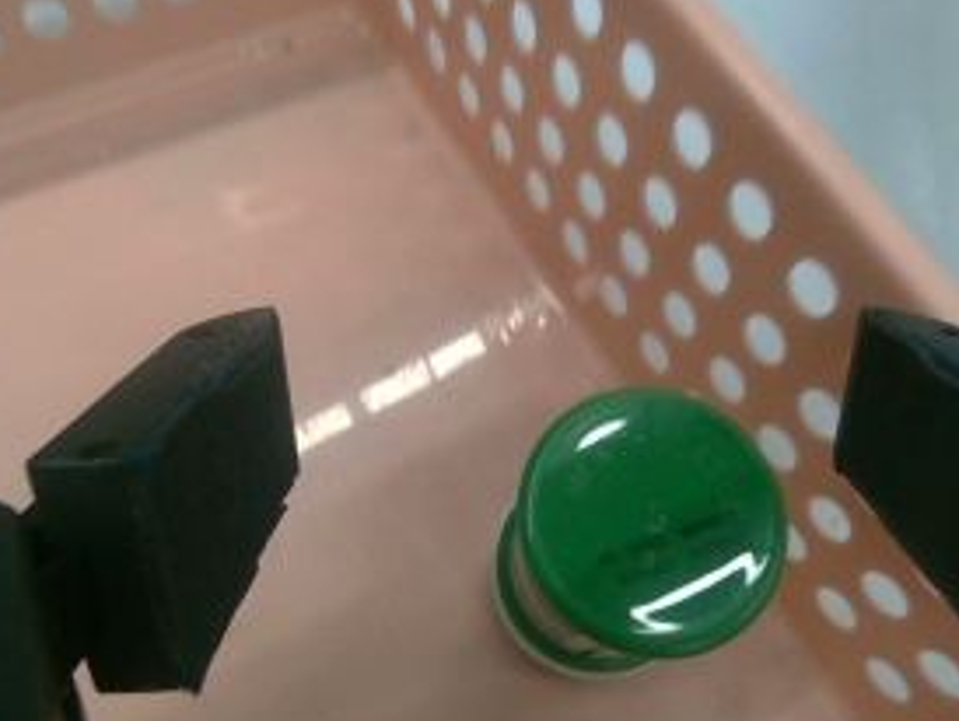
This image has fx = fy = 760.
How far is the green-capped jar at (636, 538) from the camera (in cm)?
10.6
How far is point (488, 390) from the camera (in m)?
0.17
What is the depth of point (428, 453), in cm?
16.4
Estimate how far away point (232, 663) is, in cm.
14.5
